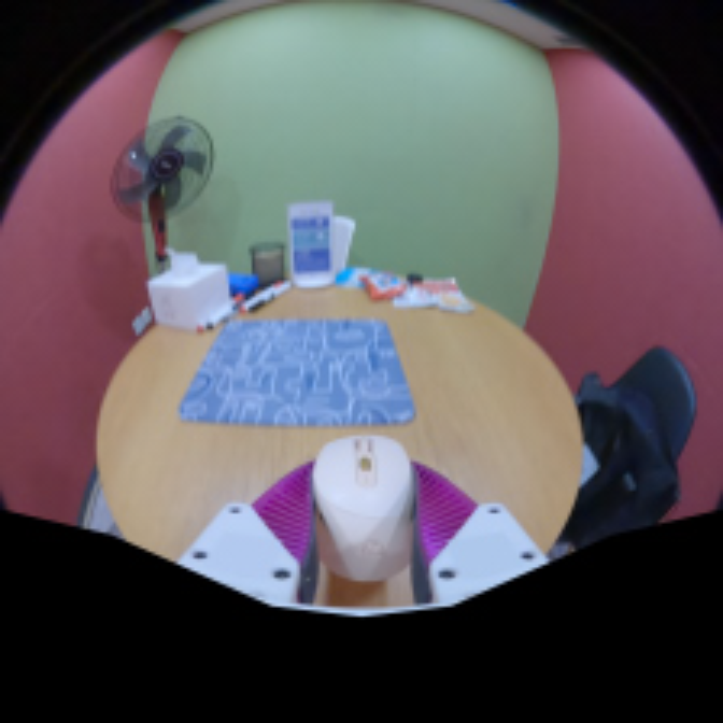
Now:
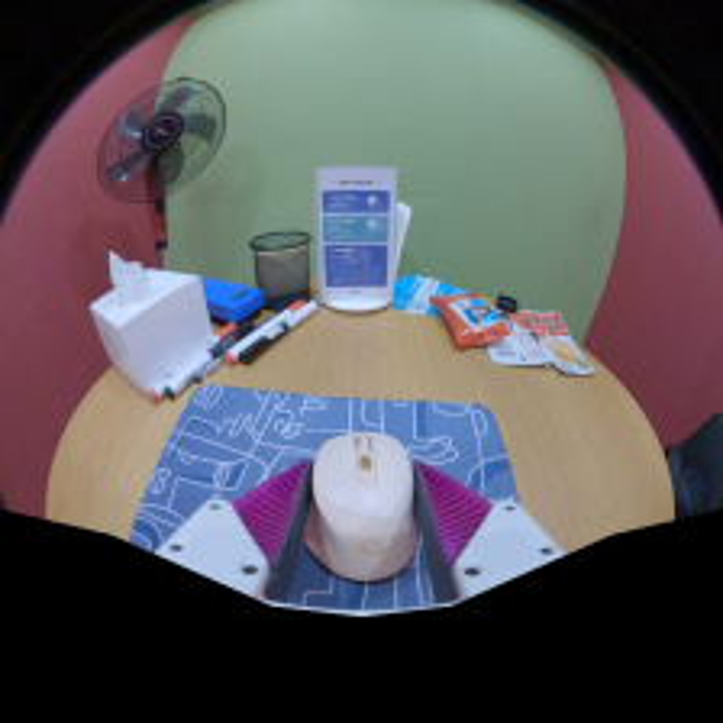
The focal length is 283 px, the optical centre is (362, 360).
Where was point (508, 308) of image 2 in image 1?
[414, 279]
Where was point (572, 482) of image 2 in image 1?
[438, 353]
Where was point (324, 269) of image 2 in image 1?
[293, 263]
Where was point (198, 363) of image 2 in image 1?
[225, 312]
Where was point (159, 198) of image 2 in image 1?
[161, 219]
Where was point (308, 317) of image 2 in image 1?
[285, 292]
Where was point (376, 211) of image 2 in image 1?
[322, 228]
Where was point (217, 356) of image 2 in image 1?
[236, 308]
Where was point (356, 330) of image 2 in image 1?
[313, 296]
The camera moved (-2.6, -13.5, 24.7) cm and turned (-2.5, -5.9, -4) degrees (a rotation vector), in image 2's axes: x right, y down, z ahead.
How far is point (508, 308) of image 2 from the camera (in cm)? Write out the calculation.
In image 1: (414, 279)
Lens distortion: too large to triangulate
Depth ~ 42.5 cm
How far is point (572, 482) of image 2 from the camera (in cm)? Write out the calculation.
In image 1: (438, 353)
Lens distortion: too large to triangulate
Depth ~ 18.9 cm
